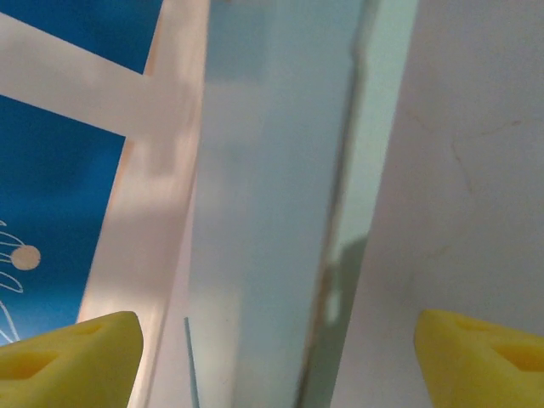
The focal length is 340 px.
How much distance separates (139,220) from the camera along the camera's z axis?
1.919ft

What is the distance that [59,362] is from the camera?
6.9 cm

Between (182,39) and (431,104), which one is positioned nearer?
(431,104)

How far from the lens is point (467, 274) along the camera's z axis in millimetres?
185

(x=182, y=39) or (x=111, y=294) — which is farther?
(x=182, y=39)

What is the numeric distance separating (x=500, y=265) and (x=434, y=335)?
11.7 cm

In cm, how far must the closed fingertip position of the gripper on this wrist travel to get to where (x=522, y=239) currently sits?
14.6

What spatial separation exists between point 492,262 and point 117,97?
0.607 meters

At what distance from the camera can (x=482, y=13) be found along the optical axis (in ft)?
0.714

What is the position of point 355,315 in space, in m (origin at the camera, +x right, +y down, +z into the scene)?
(0.060, 0.081, 0.241)

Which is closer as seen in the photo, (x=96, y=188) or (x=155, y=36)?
(x=96, y=188)

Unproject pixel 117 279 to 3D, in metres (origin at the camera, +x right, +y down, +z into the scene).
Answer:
(-0.259, 0.127, 0.556)

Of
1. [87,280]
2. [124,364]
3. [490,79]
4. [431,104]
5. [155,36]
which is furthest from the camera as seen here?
[155,36]

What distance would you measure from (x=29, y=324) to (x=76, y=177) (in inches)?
9.05

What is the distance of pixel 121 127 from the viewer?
0.584 metres

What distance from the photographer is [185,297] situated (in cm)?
50.9

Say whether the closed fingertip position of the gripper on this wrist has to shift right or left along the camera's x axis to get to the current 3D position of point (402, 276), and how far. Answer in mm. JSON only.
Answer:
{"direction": "right", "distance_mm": 83}

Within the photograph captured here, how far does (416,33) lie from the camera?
0.851 ft

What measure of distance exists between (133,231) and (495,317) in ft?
1.776

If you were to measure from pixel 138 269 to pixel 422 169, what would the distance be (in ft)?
1.646

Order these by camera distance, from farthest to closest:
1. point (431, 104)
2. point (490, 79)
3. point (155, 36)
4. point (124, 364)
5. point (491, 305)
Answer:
1. point (155, 36)
2. point (431, 104)
3. point (490, 79)
4. point (491, 305)
5. point (124, 364)

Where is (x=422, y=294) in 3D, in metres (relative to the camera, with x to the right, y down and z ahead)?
(0.092, 0.056, 0.203)

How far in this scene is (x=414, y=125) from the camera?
24.0cm

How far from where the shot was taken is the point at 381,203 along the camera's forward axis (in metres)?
0.247

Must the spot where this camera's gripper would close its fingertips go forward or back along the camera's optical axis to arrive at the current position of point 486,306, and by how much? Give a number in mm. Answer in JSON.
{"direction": "forward", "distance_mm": 80}

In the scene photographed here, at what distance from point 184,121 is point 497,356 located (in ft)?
2.132

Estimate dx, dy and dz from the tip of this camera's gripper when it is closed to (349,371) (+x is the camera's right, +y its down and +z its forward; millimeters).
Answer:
(53, 83, 139)
